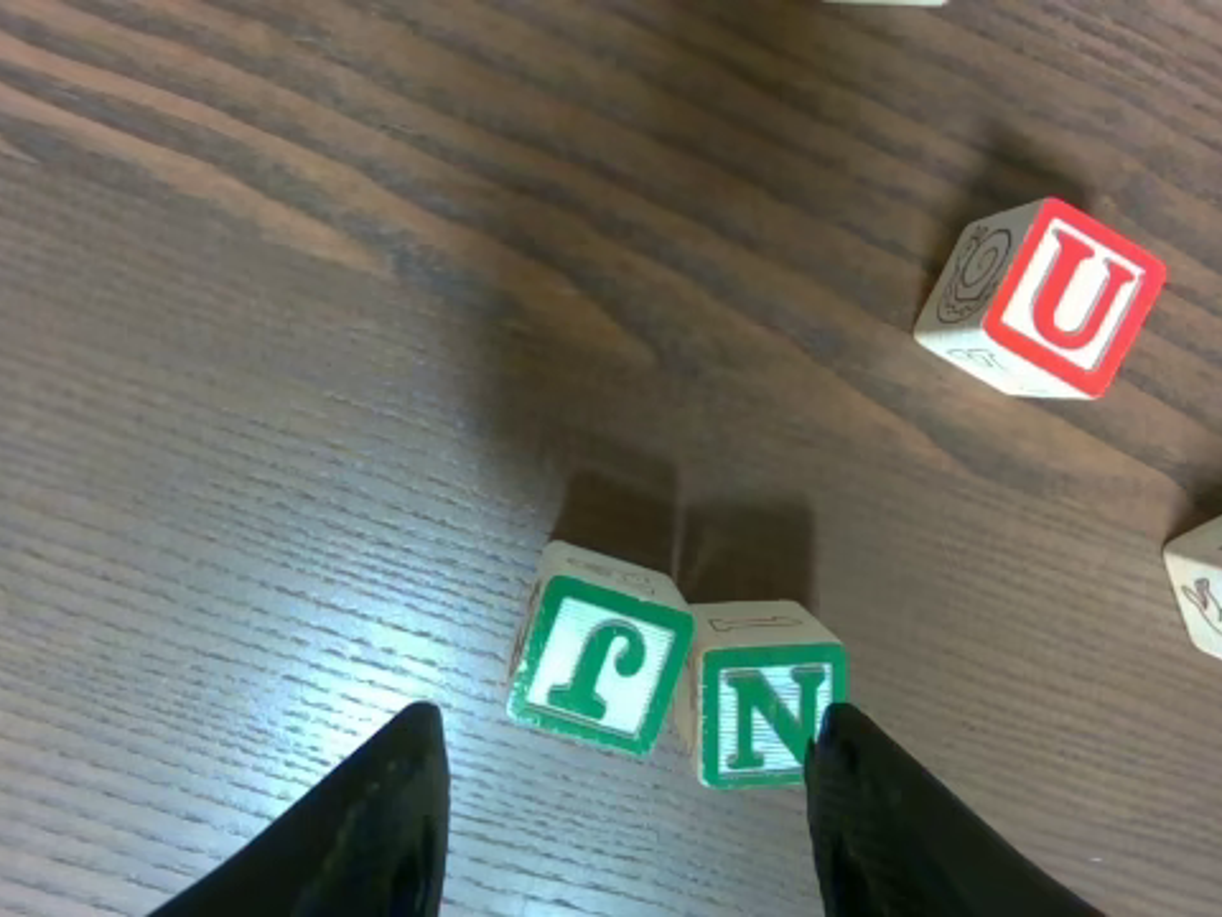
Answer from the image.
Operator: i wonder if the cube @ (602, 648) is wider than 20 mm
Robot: yes
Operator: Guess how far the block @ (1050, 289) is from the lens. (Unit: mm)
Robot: approx. 160 mm
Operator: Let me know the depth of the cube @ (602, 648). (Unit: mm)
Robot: approx. 157 mm
